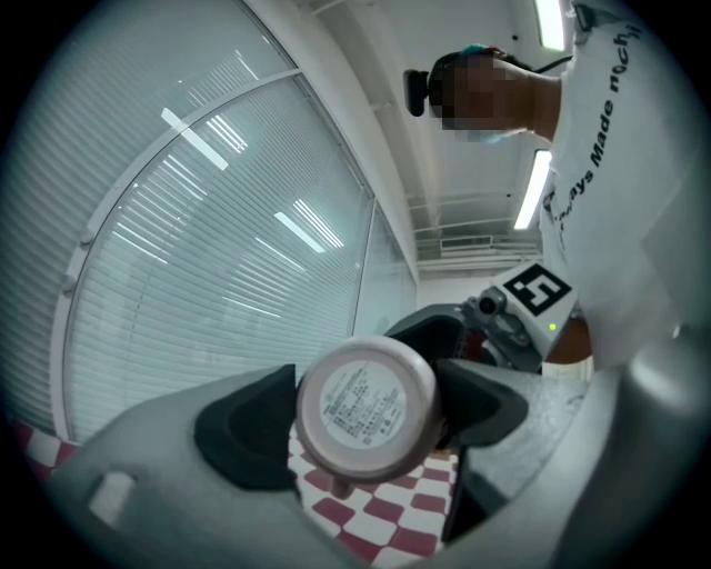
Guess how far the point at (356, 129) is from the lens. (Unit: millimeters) 1072
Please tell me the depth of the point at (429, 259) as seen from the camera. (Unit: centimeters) 313.2
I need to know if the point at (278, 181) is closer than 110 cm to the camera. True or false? true
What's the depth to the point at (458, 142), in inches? 60.4
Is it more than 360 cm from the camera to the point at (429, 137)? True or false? false
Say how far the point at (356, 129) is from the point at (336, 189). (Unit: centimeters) 71.6
